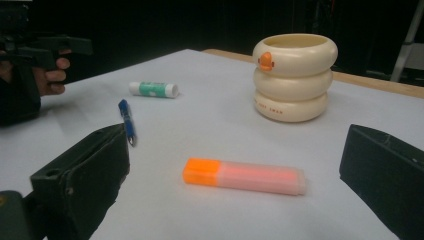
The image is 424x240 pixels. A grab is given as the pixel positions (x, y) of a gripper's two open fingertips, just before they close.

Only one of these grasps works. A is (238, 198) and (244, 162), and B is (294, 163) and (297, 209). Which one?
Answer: A

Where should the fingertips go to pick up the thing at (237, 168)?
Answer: [[224, 210], [236, 153]]

